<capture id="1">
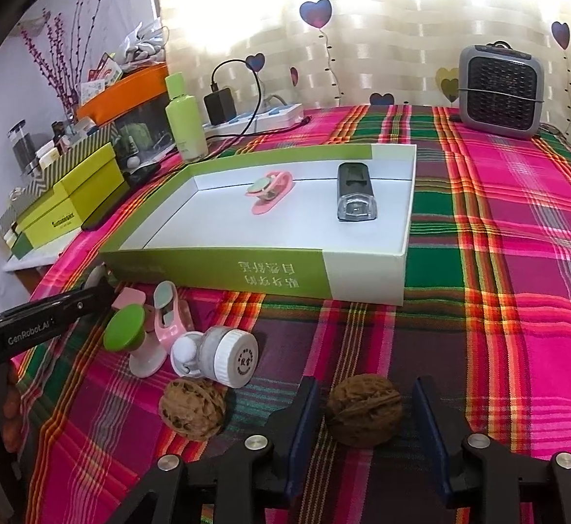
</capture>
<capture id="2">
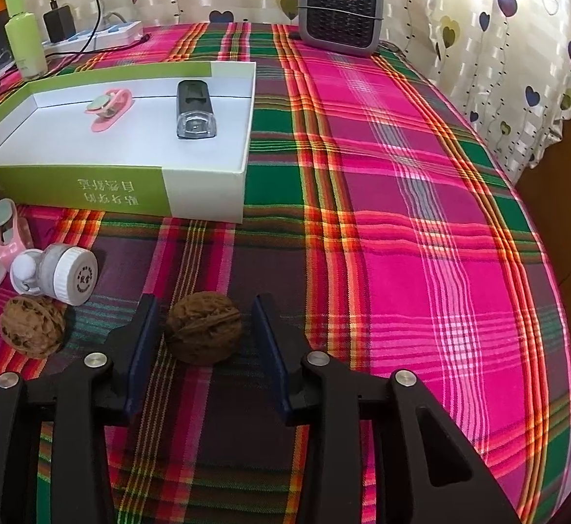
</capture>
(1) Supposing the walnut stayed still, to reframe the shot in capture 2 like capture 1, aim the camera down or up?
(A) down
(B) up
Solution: (B) up
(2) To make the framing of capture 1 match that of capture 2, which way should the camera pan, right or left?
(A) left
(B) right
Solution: (B) right
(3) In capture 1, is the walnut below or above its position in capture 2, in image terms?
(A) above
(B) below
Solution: (B) below
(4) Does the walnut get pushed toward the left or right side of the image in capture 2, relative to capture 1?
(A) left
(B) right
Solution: (A) left
